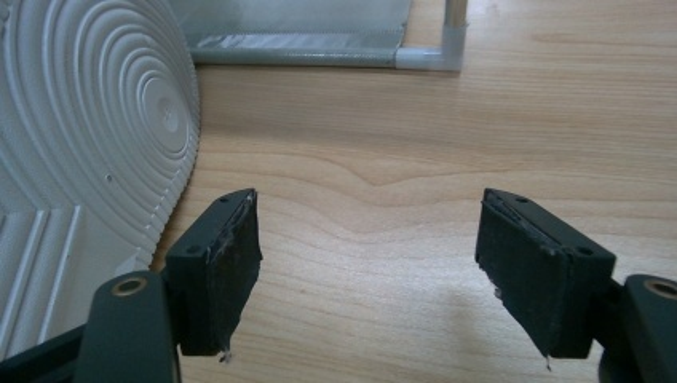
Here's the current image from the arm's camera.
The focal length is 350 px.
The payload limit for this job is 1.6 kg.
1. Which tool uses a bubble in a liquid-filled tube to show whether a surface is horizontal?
A spirit level uses a bubble in a tube to show whether a surface is horizontal.
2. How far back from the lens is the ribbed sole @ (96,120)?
12.2 cm
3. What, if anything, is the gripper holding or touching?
The gripper is not holding anything.
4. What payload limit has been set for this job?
The payload limit is 1.6 kg.
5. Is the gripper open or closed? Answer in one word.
Open
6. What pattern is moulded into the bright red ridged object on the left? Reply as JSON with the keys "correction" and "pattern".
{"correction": "The ridged object on the left is whitish grey, not bright red.", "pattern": "concentric rings"}
